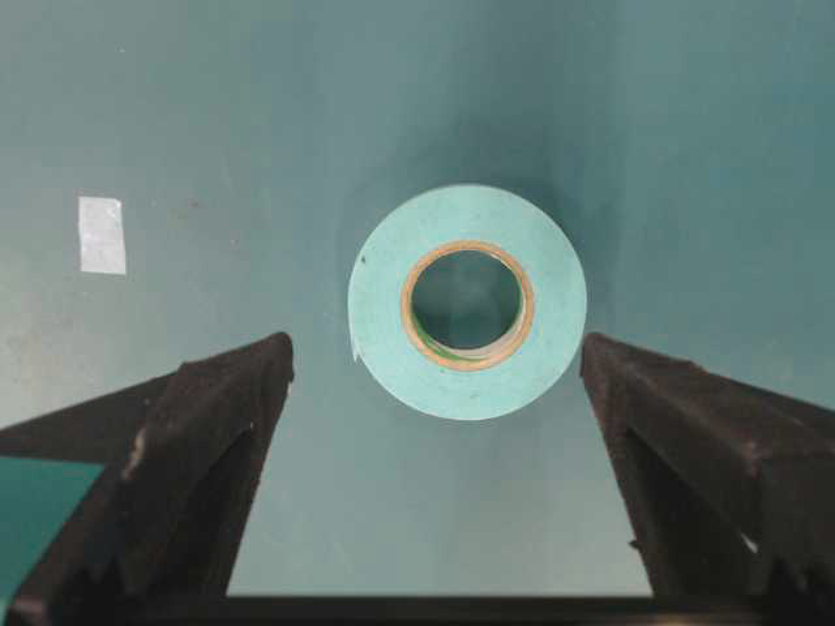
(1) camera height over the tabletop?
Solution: approx. 19.7 centimeters
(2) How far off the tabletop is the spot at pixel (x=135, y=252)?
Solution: approx. 0.0 centimeters
